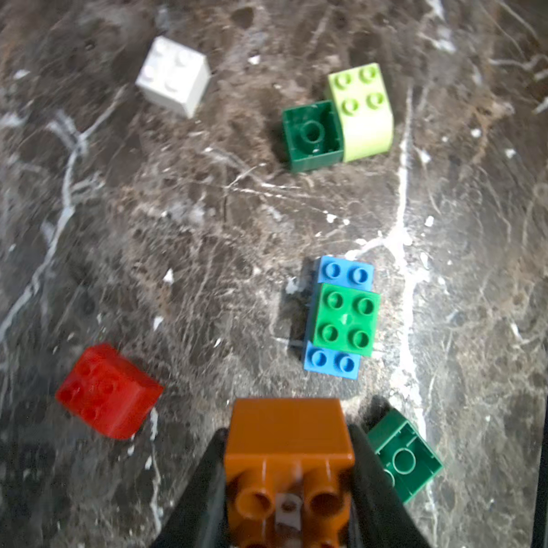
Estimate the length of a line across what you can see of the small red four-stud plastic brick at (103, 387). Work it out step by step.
Real size ≈ 4.9 cm
Opposite edges: (74, 366), (144, 418)
Apparent size = √((144 - 74)² + (418 - 366)²) = 87 px
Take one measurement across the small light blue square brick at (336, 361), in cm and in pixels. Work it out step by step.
Real size ≈ 3.1 cm
Opposite edges: (304, 355), (359, 366)
Apparent size = √((359 - 304)² + (366 - 355)²) = 56 px
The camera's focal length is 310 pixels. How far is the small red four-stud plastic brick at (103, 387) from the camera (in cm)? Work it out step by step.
Distance = focal length × real size / apparent size = 310 × 4.9 / 87 = 17.5 cm
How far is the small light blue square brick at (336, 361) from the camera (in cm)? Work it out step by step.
Distance = focal length × real size / apparent size = 310 × 3.1 / 56 = 17.2 cm
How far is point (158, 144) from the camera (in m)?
0.21
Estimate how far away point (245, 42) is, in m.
0.21
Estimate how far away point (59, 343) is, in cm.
19.5
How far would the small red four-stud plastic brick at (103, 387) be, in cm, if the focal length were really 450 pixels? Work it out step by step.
Distance = focal length × real size / apparent size = 450 × 4.9 / 87 = 25.3 cm
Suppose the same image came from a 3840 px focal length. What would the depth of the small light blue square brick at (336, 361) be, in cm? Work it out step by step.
Distance = focal length × real size / apparent size = 3840 × 3.1 / 56 = 212.6 cm
